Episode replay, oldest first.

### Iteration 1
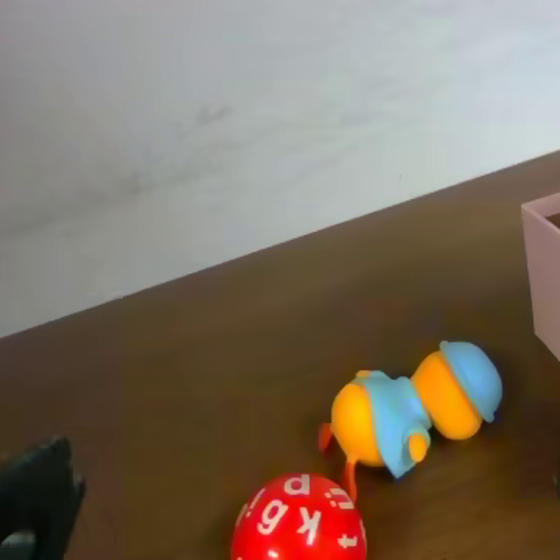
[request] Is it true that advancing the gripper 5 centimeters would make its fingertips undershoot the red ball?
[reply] yes

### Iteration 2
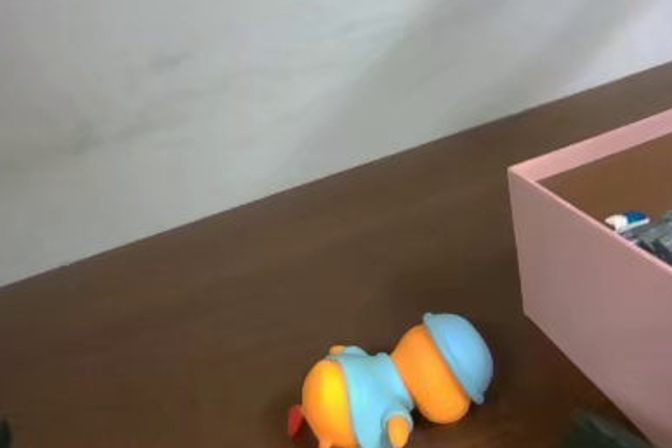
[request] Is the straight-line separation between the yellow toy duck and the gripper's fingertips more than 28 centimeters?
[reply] no
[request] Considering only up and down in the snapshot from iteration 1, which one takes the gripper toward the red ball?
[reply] down
